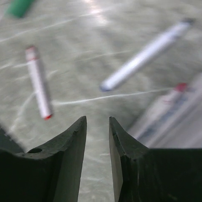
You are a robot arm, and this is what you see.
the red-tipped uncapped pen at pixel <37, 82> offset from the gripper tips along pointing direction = 53mm
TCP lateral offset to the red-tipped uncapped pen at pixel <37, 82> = 69mm left
